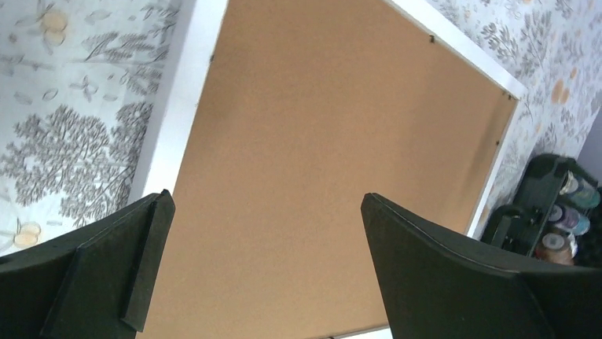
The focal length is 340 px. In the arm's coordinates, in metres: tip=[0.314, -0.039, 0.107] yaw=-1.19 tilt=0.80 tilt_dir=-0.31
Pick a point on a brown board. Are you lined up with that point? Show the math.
Brown board: at (346, 112)
Where the gripper would land if lowered vertically: (200, 154)
Error right in the image ≈ 0.125 m
Error up in the image ≈ 0.014 m
Image right, in the arm's axes = (cos(yaw), sin(yaw)) = (cos(-1.19), sin(-1.19)) = (0.372, -0.928)
Image up, in the arm's axes = (-sin(yaw), cos(yaw)) = (0.928, 0.372)
Move = error right * image right + error up * image up = 0.125 * (0.372, -0.928) + 0.014 * (0.928, 0.372) = (0.059, -0.111) m
Goal = tip + move = (0.314, -0.039) + (0.059, -0.111) = (0.373, -0.150) m
Length of the move = sqrt(0.059^2 + (-0.111)^2) = 0.126 m
Lined up (within 0.02 m)? 0.126 >= 0.02, so no
